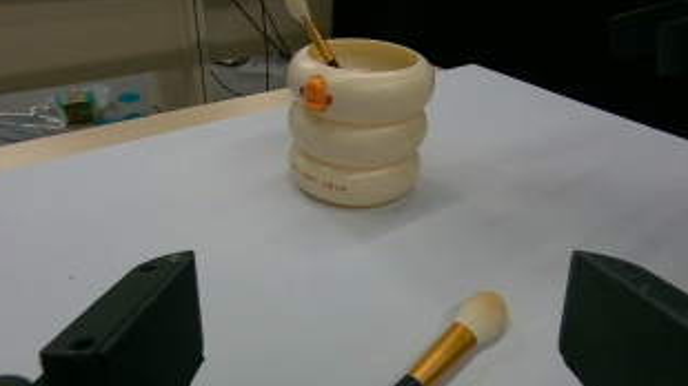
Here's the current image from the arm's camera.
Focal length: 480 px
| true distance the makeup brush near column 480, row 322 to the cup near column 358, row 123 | 14.7 centimetres |
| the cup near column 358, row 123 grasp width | 9.8 centimetres |
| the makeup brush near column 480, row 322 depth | 25.0 centimetres |
